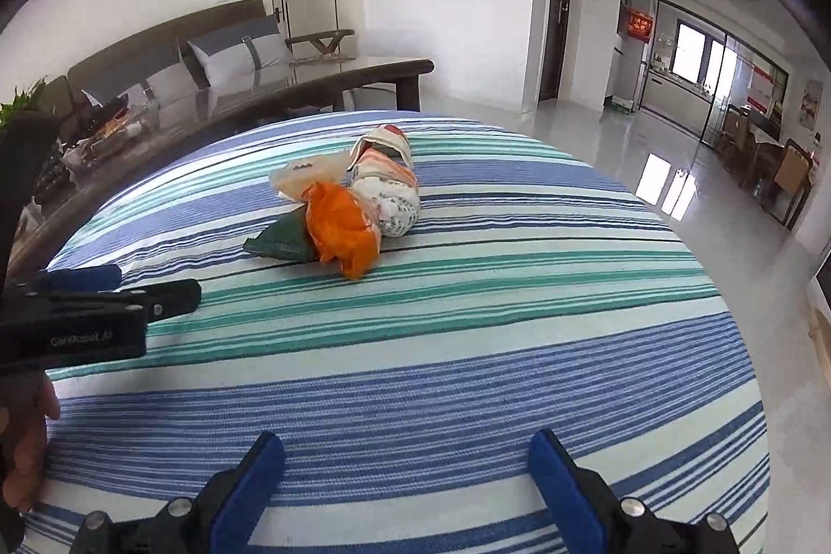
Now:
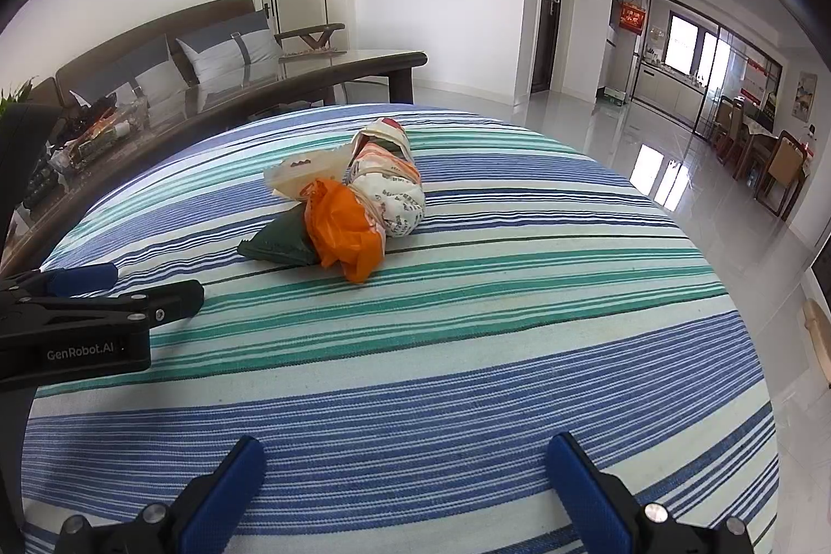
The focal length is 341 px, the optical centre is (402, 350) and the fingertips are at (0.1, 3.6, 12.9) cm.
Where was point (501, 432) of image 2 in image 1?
[481, 416]
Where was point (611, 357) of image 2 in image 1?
[595, 351]
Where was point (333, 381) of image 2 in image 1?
[327, 367]
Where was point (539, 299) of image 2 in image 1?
[527, 296]
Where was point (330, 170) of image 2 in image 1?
[330, 173]
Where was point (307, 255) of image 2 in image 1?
[307, 252]
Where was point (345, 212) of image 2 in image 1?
[343, 213]
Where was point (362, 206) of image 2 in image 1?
[359, 207]
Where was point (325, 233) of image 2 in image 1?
[324, 231]
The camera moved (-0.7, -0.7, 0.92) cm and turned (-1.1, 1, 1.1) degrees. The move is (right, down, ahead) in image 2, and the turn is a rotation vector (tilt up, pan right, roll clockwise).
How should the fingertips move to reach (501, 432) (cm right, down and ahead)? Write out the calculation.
In image 1: (481, 416)
Lens distortion: small
With the camera's turn undone = (481, 416) rotated by (1.1, -1, -1.1) degrees = (476, 408)
Parallax in x = 476 - 501 = -25 px
Pixels from centre = 476 - 402 = 74 px
Depth = (focal length * move right - pixels from centre * move ahead) / parallax = (341 * (-0.7) - 74 * 0.92) / (-25) = (-238.7 - 68.08) / (-25) = -306.78 / (-25) = 12.3 cm
Right of the camera: about 3.8 cm
Down from the camera: about 3.1 cm
Offset = (right, down, depth) - fingertips = (3.8, 3.1, 12.3) - (0.1, 3.6, 12.9) = (3.7, -0.5, -0.6) cm
If I closed now, would that point be between the fingertips? maybe
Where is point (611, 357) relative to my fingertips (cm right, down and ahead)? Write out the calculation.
In image 1: (595, 351)
Lens distortion: too large to triangulate
Depth by eye: about 13.1 cm
Right of the camera: about 9.3 cm
Down from the camera: about 0.3 cm
Offset = (right, down, depth) - fingertips = (9.3, 0.3, 13.1) - (0.1, 3.6, 12.9) = (9.2, -3.3, 0.2) cm
If I closed now, would that point be between the fingertips? no
